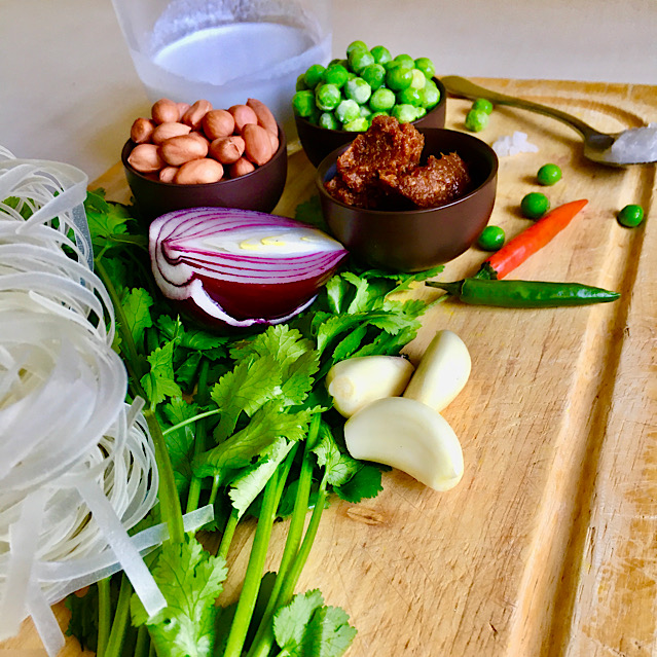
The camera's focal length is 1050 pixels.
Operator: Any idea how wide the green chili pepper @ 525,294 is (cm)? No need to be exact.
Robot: 1 centimetre.
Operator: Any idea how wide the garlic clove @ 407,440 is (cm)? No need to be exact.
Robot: 2 centimetres.
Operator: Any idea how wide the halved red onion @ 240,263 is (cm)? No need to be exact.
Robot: 4 centimetres.
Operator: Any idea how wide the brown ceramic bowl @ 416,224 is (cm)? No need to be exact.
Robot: 6 centimetres.
